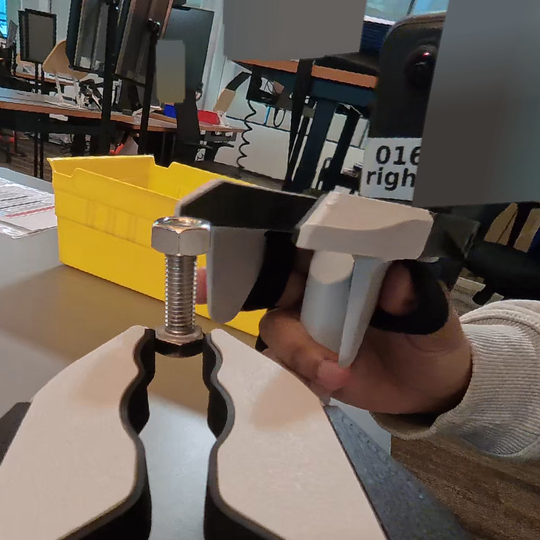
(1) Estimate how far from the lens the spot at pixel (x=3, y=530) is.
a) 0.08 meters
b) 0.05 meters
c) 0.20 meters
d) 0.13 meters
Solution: b
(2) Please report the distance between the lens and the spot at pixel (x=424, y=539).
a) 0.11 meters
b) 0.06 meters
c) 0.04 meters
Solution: b
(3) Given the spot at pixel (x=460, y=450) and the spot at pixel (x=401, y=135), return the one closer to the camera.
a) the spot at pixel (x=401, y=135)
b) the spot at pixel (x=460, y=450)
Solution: a
